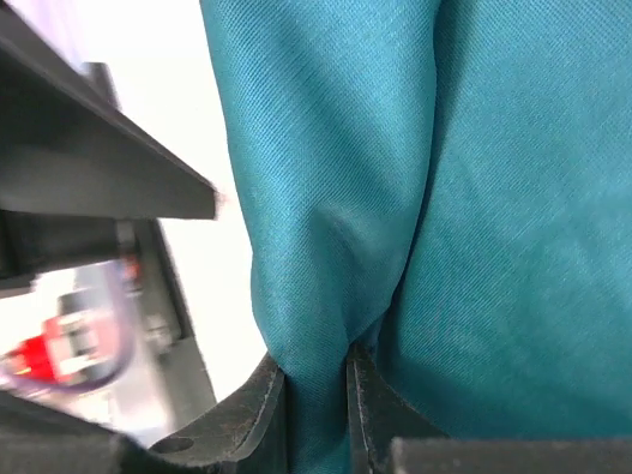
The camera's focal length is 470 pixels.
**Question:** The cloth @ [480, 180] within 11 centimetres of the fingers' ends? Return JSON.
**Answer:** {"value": true}

